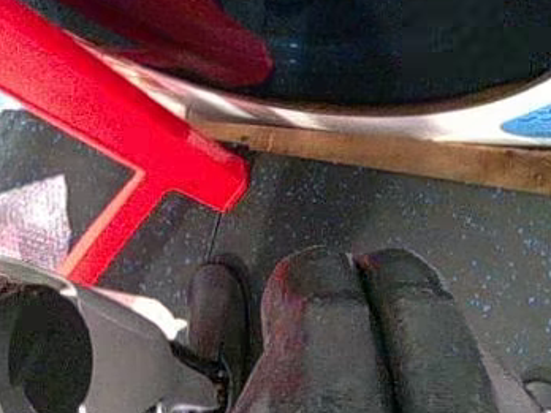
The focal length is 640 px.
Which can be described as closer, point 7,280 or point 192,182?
point 7,280

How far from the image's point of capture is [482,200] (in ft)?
2.104

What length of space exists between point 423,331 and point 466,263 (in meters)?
0.592

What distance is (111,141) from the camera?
1.827 ft

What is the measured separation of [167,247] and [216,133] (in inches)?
7.48

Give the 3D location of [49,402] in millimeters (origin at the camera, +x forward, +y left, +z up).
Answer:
(306, 112, -97)

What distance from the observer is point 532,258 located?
613 millimetres

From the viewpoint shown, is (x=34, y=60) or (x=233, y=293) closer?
(x=34, y=60)

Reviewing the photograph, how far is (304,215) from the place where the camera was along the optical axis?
696 mm

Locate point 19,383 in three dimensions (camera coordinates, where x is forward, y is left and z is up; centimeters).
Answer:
(29.2, 12.1, -8.4)

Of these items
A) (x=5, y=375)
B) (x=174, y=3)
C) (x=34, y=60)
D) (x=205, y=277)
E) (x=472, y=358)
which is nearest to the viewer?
(x=472, y=358)

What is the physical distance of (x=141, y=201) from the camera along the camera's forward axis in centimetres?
63.0

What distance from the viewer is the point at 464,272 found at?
24.82 inches

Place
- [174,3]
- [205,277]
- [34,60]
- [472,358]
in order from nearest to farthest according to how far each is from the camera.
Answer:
[472,358], [34,60], [174,3], [205,277]

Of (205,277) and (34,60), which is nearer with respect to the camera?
(34,60)

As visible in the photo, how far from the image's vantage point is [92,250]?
2.029ft

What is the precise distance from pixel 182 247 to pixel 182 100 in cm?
22.2

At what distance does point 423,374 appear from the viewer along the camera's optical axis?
6.2 cm

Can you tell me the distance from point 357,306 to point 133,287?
705 millimetres

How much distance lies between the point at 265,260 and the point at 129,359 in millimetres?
295

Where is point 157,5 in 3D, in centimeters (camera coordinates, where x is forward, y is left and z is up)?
(58.3, 10.7, 18.1)

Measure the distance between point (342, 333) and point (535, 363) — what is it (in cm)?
59.0

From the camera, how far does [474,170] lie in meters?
0.708
